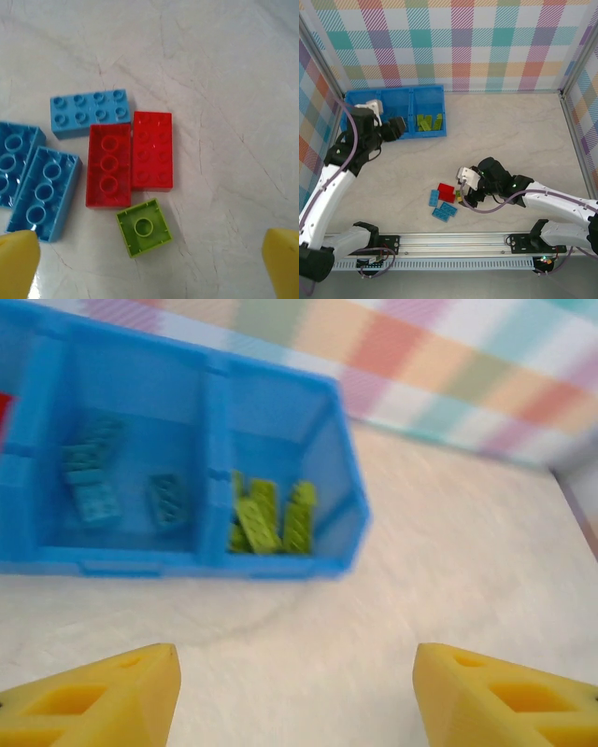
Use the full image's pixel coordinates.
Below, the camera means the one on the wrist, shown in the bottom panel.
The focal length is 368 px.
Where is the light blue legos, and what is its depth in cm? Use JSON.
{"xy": [95, 477], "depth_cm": 36.6}
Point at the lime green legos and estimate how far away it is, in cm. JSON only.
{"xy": [266, 518], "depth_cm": 42.7}
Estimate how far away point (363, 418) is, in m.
0.647
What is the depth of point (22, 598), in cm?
32.4
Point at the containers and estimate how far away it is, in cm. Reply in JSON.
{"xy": [187, 566], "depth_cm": 33.9}
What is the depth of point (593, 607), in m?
0.620
